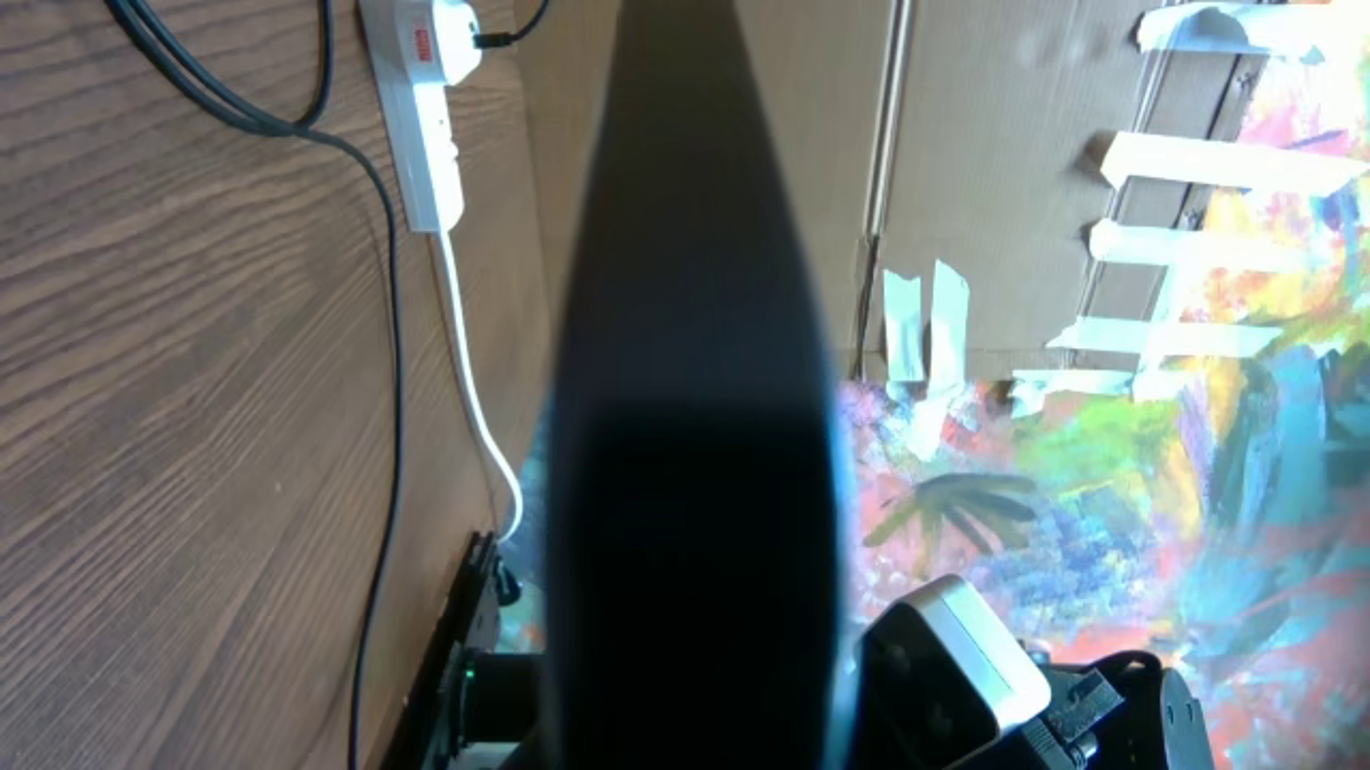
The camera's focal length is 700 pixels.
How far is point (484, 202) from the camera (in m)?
0.673
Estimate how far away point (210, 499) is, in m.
0.291
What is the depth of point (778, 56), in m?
0.824
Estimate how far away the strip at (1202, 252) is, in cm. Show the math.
Real size ≈ 31.1 cm
Endpoints: (1089, 238), (1306, 265)
Size in pixels = sqrt((1306 - 1089)^2 + (265 - 238)^2) = 219 px
Distance = focal length * real size / size in pixels = 700 * 31.1 / 219 = 99.4 cm
